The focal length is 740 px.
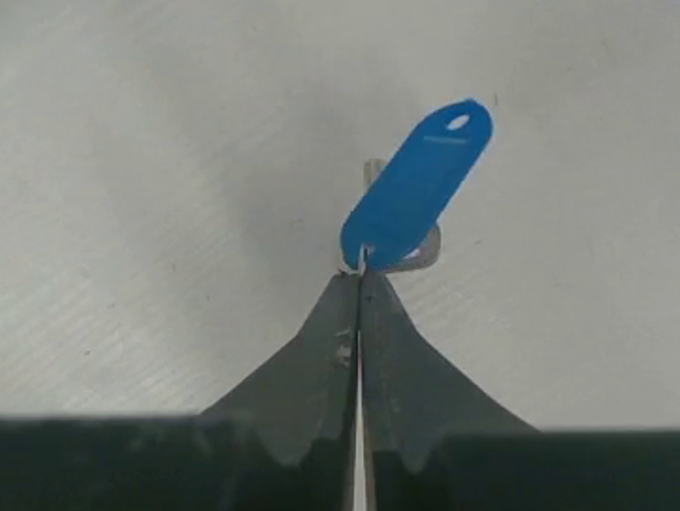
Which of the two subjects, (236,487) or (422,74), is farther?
(422,74)

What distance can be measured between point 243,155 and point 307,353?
0.148 m

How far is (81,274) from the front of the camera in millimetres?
241

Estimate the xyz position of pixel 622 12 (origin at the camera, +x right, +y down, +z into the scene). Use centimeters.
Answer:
(9.7, -8.4, 24.4)

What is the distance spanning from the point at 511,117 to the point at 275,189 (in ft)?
0.273

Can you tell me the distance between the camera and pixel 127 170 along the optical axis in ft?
0.783

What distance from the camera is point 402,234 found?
15.4 cm

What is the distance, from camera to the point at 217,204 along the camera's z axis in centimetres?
24.2

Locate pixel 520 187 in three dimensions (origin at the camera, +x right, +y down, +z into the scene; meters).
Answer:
(0.062, -0.023, 0.248)

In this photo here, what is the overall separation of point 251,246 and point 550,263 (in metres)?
0.102

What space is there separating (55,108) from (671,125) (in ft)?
0.680

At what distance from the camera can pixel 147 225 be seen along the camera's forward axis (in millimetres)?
241

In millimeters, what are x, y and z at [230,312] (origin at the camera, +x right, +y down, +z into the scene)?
(-36, 18, 246)

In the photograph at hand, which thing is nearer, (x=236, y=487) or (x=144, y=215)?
(x=236, y=487)

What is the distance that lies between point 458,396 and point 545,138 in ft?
0.585

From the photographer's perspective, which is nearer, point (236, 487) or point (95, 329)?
point (236, 487)

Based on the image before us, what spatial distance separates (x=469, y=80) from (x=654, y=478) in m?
0.224

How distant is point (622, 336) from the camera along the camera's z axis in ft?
0.841

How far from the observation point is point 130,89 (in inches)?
9.29

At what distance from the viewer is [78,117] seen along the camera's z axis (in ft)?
0.773

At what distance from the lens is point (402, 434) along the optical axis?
7.5 cm
